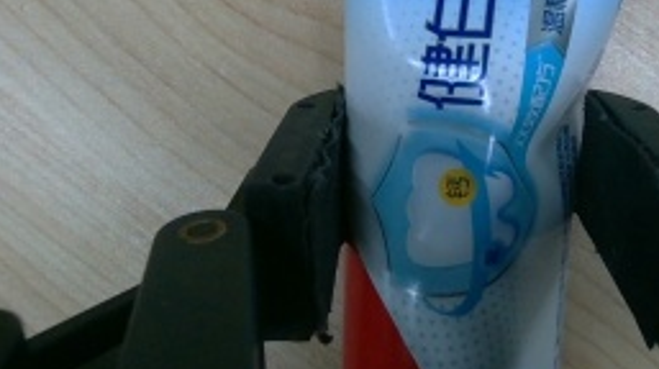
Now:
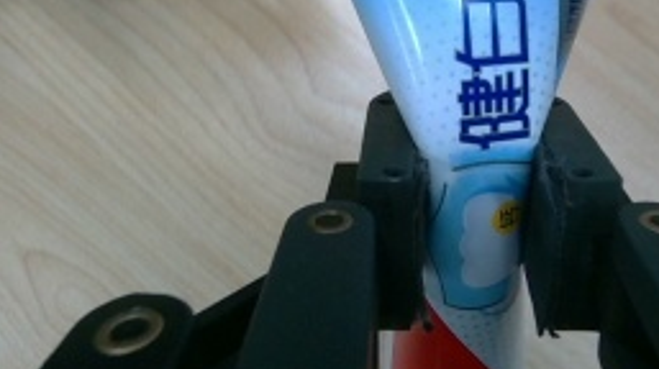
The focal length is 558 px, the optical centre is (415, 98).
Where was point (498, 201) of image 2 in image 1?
moved
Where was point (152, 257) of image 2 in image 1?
[32, 208]
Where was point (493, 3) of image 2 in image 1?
moved
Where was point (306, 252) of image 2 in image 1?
on the gripper
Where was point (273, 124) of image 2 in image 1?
out of view
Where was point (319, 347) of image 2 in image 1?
on the gripper
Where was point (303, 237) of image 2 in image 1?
on the gripper
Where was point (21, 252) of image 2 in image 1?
out of view
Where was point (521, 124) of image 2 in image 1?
moved
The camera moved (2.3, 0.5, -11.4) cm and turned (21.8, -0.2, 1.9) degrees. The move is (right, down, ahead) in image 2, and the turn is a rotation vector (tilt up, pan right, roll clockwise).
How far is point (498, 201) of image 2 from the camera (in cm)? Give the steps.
In image 1: it moved, so can't triangulate
Depth by eye ≈ 8.6 cm
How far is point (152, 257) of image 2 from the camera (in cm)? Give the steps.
In image 1: (32, 208)
Lens distortion: small
Without the rotation = (32, 208) rotated by (-21.8, 0.2, -1.9) degrees = (-23, 475)
Shift in y = 475 - 257 = 218 px
Pixels from centre = 475 - 98 = 377 px
Depth = (focal length · move down - pixels from centre · move ahead) / shift = (558 · 0.5 - 377 · (-11.4)) / 218 = (279 - (-4297.8)) / 218 = 4576.8 / 218 = 21.0 cm
